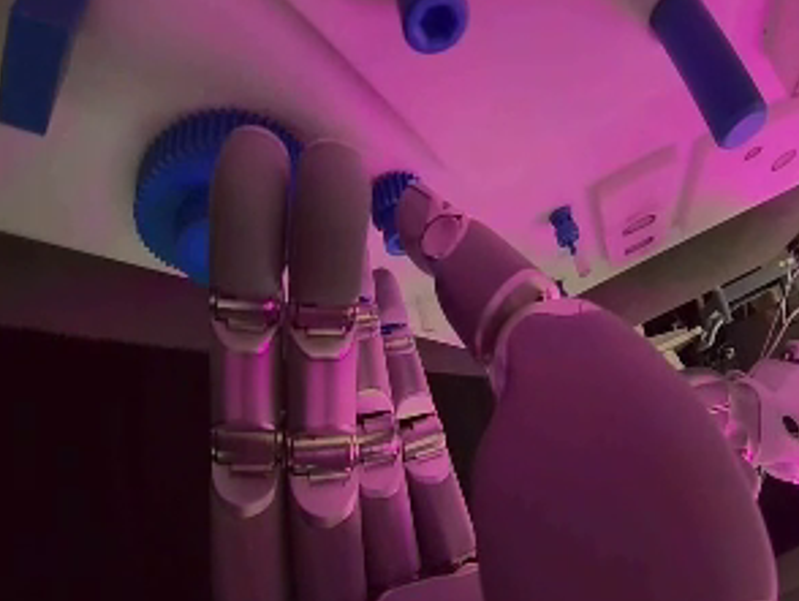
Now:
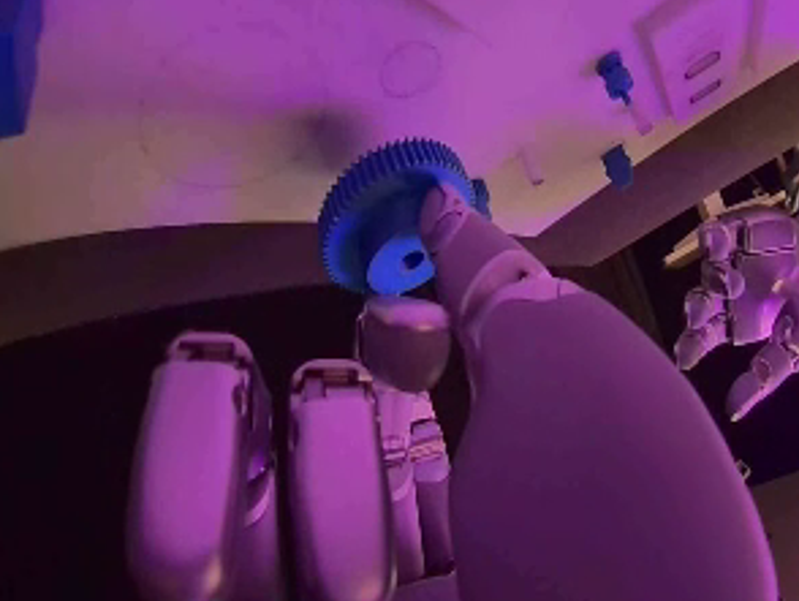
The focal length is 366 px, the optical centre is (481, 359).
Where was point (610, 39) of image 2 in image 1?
[565, 196]
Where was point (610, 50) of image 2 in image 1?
[563, 205]
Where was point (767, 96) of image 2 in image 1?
[693, 248]
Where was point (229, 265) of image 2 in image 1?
[185, 322]
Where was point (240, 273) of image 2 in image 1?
[193, 333]
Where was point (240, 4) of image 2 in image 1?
[270, 97]
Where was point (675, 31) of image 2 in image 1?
[621, 197]
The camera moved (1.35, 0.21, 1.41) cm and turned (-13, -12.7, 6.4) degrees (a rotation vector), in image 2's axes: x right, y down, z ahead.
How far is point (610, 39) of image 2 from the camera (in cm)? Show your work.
Match in image 1: (565, 196)
Lens distortion: too large to triangulate
Depth by eye ≈ 13.5 cm
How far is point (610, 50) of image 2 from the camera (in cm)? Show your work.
Match in image 1: (563, 205)
Lens distortion: too large to triangulate
Depth by eye ≈ 14.3 cm
